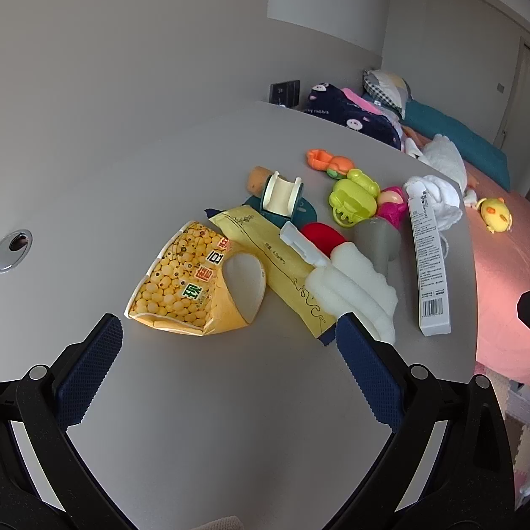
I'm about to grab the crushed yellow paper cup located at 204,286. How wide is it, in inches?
To grasp the crushed yellow paper cup located at 204,286, the gripper must open about 3.3 inches.
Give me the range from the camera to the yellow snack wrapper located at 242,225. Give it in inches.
The estimated depth of the yellow snack wrapper located at 242,225 from the camera is 8.3 inches.
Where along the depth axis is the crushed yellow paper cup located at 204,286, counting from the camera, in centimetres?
The crushed yellow paper cup located at 204,286 lies at roughly 18.4 centimetres from the camera.
